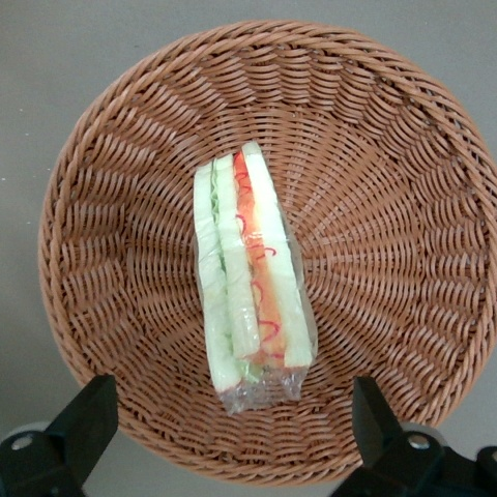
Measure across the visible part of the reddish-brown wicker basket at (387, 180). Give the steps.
Real size ≈ 29.0 cm
Edges: (69, 364), (479, 135)
Apparent size = √((479 - 69)² + (364 - 135)²) = 470 px
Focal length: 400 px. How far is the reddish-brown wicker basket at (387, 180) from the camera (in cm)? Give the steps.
Depth = focal length × real size / apparent size = 400 × 29.0 / 470 = 24.7 cm
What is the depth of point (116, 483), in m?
0.334
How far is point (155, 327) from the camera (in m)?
0.296
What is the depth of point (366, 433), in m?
0.126
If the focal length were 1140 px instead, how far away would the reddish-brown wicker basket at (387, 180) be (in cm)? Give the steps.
Depth = focal length × real size / apparent size = 1140 × 29.0 / 470 = 70.3 cm
